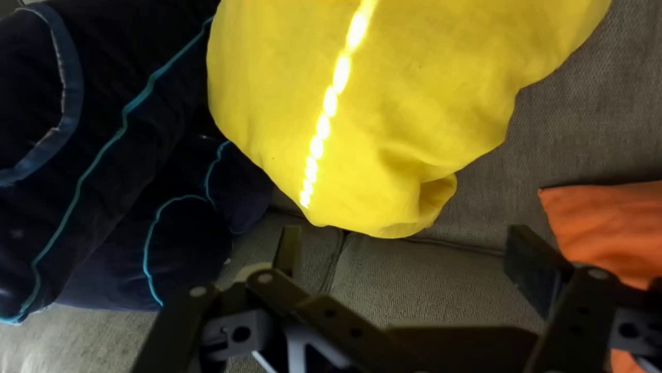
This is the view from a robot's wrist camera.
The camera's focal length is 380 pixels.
> If you measured from the camera, would the plump yellow fabric cushion near (393,114) or point (25,130) be closer?
The plump yellow fabric cushion near (393,114).
> If you measured from the camera, would point (344,120) or point (517,121) be closer?
Point (344,120).
> If you measured from the camera, would point (135,271) or point (329,218) be closer?
Point (329,218).
